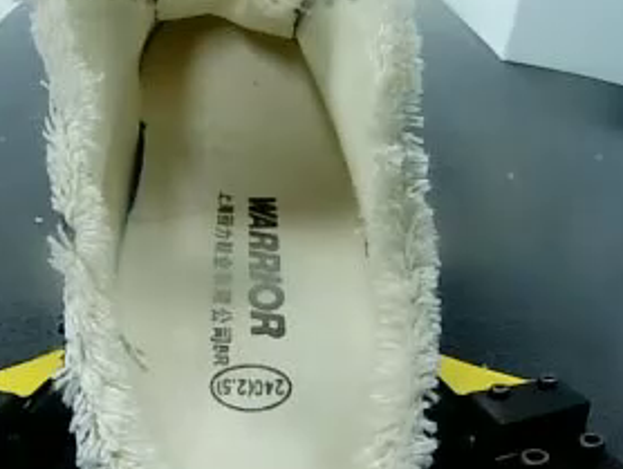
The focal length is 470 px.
What's the distance to point (14, 230) from the camera position?
A: 388mm B: 237mm C: 637mm D: 144mm
D
Given 70mm, is the printed insole at (234, 265) nearer the camera than that?
A: Yes B: No
B
Say which is nearer to the lens: point (108, 411) or point (178, 313).
A: point (108, 411) B: point (178, 313)
A
Is point (162, 378) nearer to the point the photo was taken from than point (296, 66)?
A: No B: Yes
B
